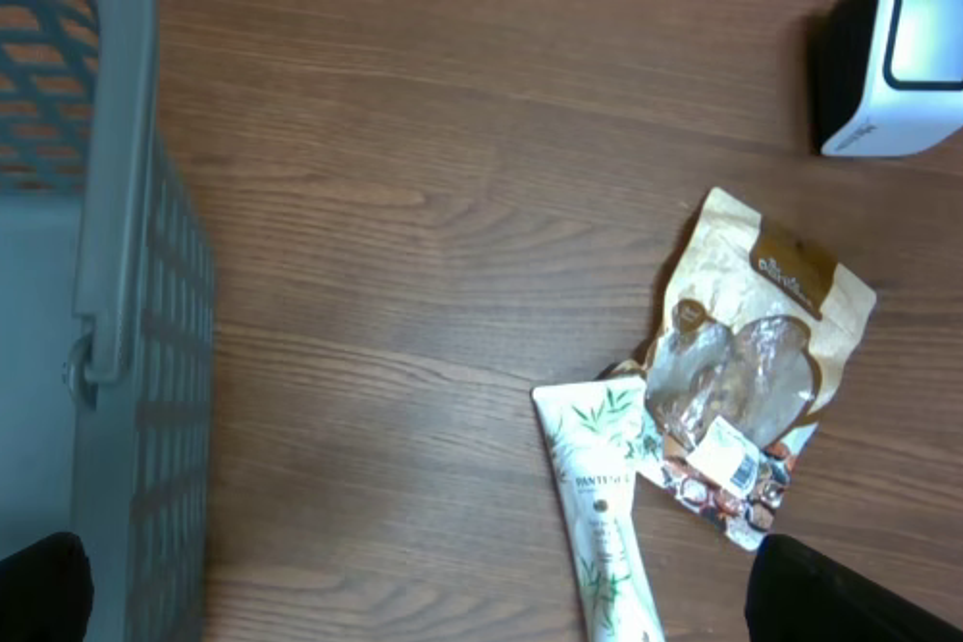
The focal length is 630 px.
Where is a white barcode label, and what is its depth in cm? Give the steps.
Pixel: (725, 455)
Edge pixels: (703, 438), (755, 478)
Size in the image = sqrt((755 - 703)^2 + (478 - 438)^2) = 66 px
Actual size: about 4.7 cm
Depth = focal length * actual size / size in the image = 630 * 4.7 / 66 = 44.9 cm
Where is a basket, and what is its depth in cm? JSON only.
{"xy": [2, 267], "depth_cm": 44.0}
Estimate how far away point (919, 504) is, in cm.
47.3
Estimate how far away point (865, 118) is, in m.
0.443
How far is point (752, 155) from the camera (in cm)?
49.0
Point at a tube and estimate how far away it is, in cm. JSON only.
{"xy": [601, 434], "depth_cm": 43.0}
